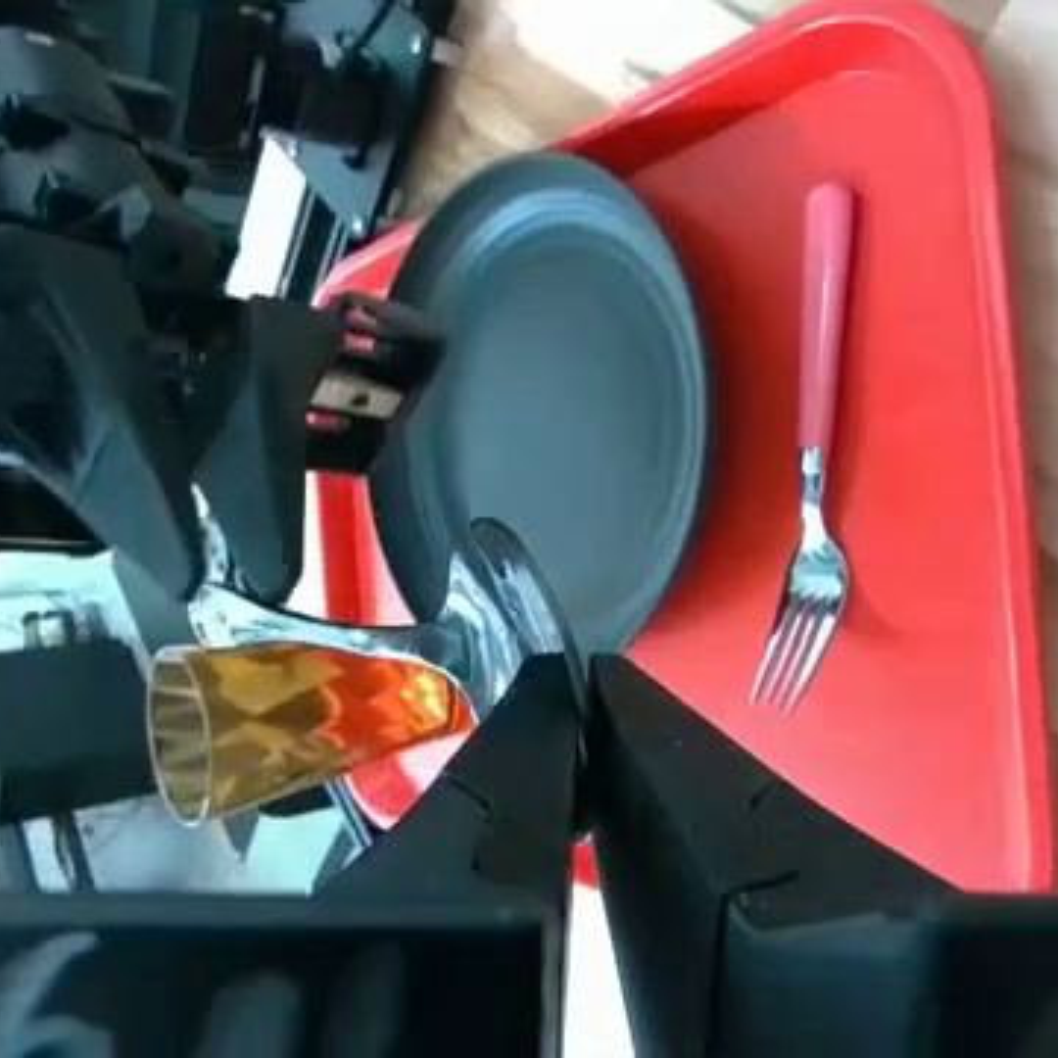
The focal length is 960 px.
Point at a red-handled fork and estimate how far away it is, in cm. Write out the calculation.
Location: (818, 574)
Opposite edges: (791, 713), (851, 190)
Size in pixels = √((851 − 791)² + (713 − 190)²) = 526 px
Actual size ≈ 20.0 cm
Distance = focal length × actual size ÷ size in pixels = 960 × 20.0 ÷ 526 = 36.5 cm
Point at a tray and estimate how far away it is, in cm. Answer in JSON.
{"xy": [841, 98], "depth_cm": 34.8}
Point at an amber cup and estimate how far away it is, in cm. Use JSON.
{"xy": [274, 715], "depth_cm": 47.4}
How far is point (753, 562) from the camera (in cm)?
39.0
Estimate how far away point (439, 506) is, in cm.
53.3
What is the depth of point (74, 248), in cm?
19.9
